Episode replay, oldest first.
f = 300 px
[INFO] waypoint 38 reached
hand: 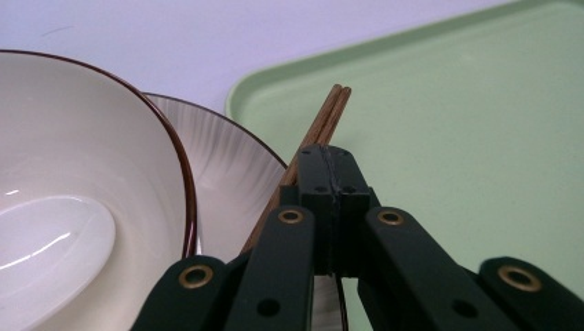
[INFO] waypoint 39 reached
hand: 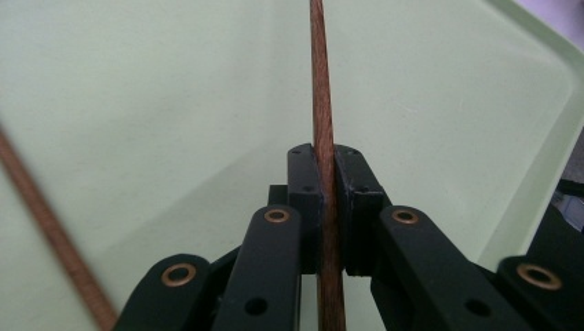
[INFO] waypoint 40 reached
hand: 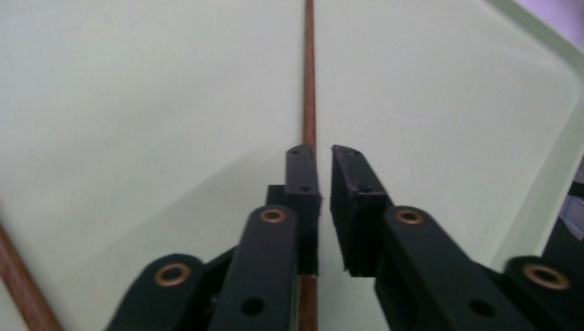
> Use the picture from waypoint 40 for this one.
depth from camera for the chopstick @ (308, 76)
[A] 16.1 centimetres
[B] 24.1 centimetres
[A] 16.1 centimetres
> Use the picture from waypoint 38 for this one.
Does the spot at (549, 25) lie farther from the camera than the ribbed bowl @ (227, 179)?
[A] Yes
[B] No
[A] Yes
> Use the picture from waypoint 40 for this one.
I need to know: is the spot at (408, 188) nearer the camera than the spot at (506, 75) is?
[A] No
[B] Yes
[B] Yes
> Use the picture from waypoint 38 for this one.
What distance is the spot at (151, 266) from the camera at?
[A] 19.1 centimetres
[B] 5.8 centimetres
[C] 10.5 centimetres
[C] 10.5 centimetres
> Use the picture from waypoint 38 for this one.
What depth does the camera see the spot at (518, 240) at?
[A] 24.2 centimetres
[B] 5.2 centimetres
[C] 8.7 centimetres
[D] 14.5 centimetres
[D] 14.5 centimetres
